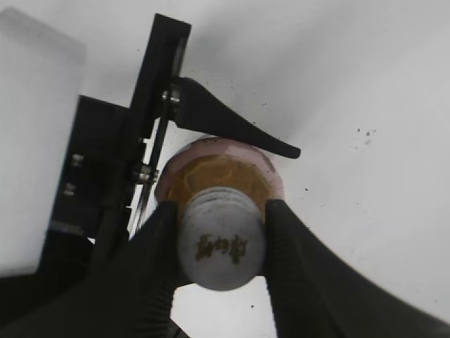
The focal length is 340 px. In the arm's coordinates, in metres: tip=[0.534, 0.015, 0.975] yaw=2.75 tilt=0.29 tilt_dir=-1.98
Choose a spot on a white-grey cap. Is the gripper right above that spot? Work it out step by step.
White-grey cap: pixel (221, 232)
Going straight down, the gripper lands at: (223, 228)
Gap right in the picture ≈ -0.001 m
Gap up in the picture ≈ 0.002 m
Picture right, in the arm's axes = (cos(yaw), sin(yaw)) = (cos(2.75), sin(2.75)) = (-0.924, 0.382)
Picture up, in the arm's axes = (-sin(yaw), cos(yaw)) = (-0.382, -0.924)
Move = gap right * picture right + gap up * picture up = -0.001 * (-0.924, 0.382) + 0.002 * (-0.382, -0.924) = (0.000, -0.002) m
Target = tip + move = (0.534, 0.015) + (0.000, -0.002) = (0.534, 0.013) m
Distance to move = sqrt(0.000^2 + (-0.002)^2) = 0.002 m
Lined up (within 0.02 m)? 0.002 < 0.02, so yes
